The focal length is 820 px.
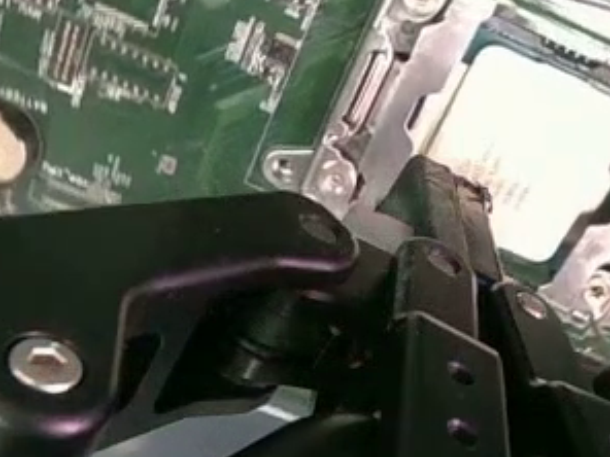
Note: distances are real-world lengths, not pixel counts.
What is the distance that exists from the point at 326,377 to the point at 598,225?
10.0 cm

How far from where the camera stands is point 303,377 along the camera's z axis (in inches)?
4.47

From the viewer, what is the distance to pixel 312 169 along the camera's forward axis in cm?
19.3

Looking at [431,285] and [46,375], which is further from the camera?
[431,285]

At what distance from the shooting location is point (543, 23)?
174 mm

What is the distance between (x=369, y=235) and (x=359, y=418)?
0.162 feet

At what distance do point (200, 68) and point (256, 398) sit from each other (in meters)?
0.101

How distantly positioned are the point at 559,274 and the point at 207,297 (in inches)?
4.79

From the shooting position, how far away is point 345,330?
0.113 m

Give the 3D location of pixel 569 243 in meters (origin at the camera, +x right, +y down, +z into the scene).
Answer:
(0.063, 0.004, 0.189)

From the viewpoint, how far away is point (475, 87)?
0.577ft

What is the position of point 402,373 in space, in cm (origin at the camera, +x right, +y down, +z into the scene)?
(1.1, 1.6, 8.7)

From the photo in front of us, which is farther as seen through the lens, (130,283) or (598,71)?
(598,71)

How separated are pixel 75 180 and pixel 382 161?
7.7cm

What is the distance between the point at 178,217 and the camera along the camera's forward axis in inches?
3.95

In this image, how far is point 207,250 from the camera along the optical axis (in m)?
0.097

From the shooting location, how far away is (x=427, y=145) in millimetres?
184

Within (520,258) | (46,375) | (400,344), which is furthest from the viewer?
(520,258)

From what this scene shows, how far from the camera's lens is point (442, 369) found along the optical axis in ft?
0.294

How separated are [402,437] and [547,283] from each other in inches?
5.09

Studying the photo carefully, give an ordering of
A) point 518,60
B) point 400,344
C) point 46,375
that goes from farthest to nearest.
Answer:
point 518,60 → point 400,344 → point 46,375

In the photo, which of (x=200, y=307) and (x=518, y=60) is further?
(x=518, y=60)

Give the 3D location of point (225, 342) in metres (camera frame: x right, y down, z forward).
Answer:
(-0.010, 0.015, 0.110)
